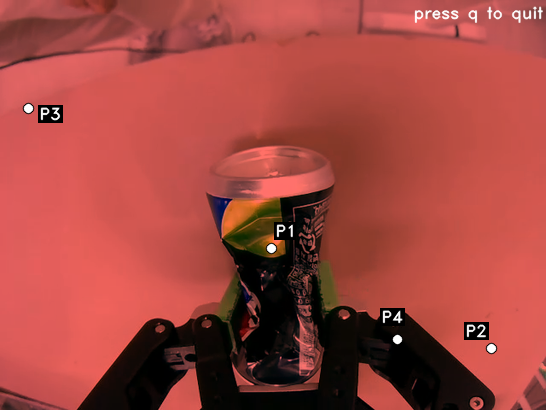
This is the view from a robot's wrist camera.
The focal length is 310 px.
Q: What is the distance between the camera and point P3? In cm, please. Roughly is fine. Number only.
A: 13
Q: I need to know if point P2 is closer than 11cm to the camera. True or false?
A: False
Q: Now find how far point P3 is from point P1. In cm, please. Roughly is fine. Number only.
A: 16
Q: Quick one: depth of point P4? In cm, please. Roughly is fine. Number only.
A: 9
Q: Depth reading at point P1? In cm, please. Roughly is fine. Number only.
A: 11
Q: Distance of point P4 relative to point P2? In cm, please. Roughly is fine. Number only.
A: 20
